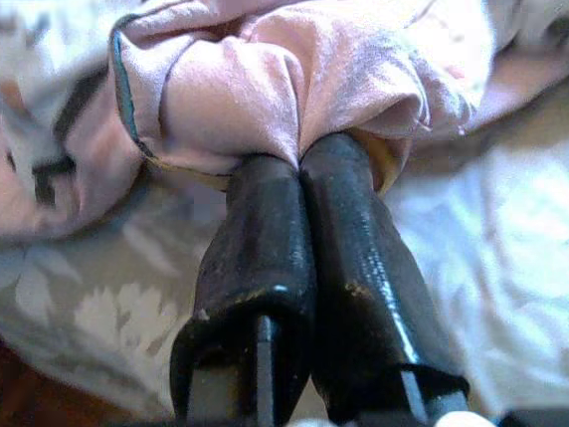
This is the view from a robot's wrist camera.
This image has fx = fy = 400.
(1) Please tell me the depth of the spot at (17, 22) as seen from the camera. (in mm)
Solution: 170 millimeters
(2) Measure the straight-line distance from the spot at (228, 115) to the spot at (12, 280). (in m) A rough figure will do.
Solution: 0.23 meters
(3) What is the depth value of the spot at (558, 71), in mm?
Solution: 272 millimeters
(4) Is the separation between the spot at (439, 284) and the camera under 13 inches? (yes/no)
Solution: yes
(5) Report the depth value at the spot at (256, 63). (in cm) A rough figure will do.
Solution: 9 centimeters
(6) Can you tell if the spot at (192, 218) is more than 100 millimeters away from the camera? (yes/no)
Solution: yes
